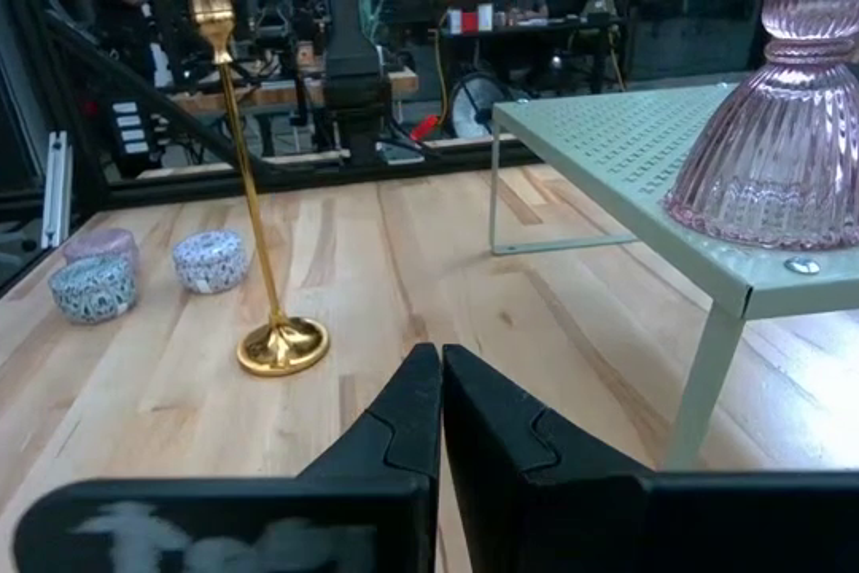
Question: narrower than 2 centimetres, the patterned lilac holder at <209, 257>? Reply YES or NO.
Answer: NO

Question: In three-dimensional space, how far apart are the squat round holder at <93, 285> and the patterned lilac holder at <209, 257>? Give it in cm. Number only.
Answer: 9.2

